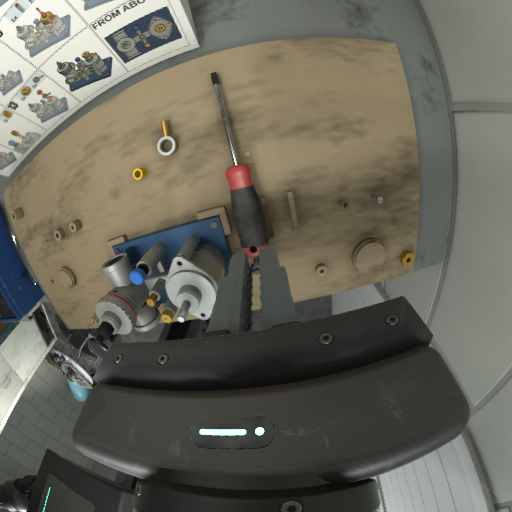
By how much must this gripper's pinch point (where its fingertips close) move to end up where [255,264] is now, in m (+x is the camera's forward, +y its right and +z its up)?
(-0.004, 0.000, -0.002)

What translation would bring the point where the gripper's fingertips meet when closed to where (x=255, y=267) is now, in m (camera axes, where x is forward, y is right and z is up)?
(-0.003, 0.000, -0.004)

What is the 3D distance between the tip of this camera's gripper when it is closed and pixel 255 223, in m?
0.083

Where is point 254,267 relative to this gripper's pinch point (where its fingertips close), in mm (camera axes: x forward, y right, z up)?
(-3, -1, -4)

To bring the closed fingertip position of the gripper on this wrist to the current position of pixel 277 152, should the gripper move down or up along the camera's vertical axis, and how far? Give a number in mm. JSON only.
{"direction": "up", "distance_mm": 116}

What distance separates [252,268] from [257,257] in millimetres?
15

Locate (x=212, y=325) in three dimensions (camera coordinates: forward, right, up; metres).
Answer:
(0.090, -0.019, -0.030)

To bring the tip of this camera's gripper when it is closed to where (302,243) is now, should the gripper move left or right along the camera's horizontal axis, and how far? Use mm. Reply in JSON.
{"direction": "right", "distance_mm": 58}

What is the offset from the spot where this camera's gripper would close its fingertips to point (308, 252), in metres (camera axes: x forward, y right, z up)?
(0.123, 0.067, 0.009)

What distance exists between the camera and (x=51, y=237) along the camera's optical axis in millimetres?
261

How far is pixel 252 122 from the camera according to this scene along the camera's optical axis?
8.09 inches

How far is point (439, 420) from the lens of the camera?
0.025 meters

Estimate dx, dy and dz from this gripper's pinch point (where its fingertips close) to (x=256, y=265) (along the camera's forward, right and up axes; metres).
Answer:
(-0.004, 0.000, -0.002)

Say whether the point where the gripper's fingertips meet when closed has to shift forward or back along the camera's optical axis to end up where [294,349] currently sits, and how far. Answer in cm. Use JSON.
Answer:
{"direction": "back", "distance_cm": 9.7}

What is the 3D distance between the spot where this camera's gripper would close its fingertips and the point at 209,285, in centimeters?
7.3

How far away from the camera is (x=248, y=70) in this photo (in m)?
0.177

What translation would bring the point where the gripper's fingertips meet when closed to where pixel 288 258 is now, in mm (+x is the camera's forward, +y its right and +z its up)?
(127, 42, 1)

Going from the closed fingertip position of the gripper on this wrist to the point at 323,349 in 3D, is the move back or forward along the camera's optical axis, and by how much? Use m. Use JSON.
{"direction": "back", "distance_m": 0.100}
